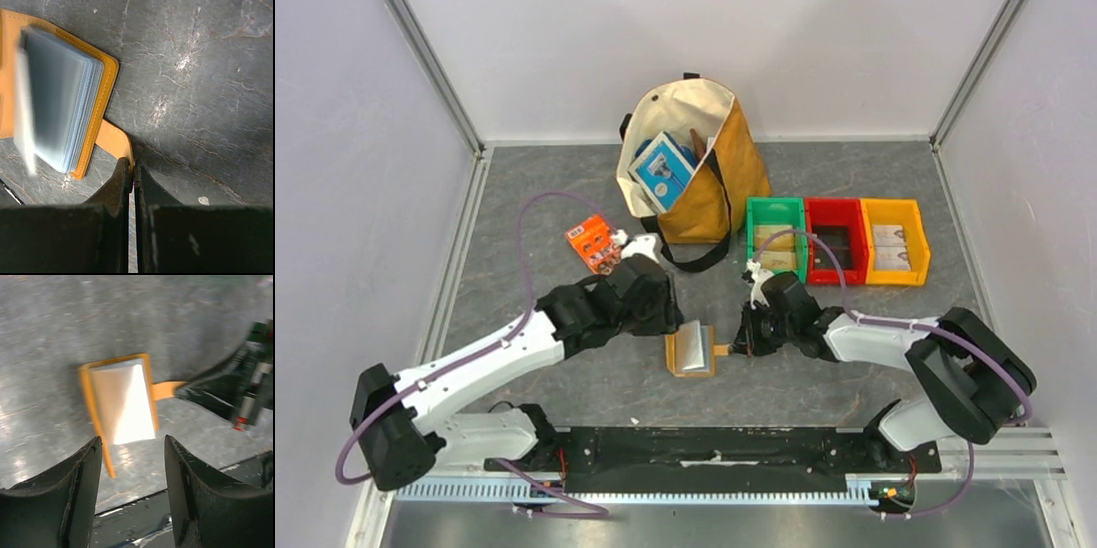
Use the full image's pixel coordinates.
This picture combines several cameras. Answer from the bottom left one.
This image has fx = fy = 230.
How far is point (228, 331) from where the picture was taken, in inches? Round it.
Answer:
13 in
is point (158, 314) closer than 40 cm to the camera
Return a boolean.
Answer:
true
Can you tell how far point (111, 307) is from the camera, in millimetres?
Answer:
262 mm
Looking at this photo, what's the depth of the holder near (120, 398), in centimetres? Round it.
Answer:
26 cm
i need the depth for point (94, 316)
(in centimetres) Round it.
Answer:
26 cm
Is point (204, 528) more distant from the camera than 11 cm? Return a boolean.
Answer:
false
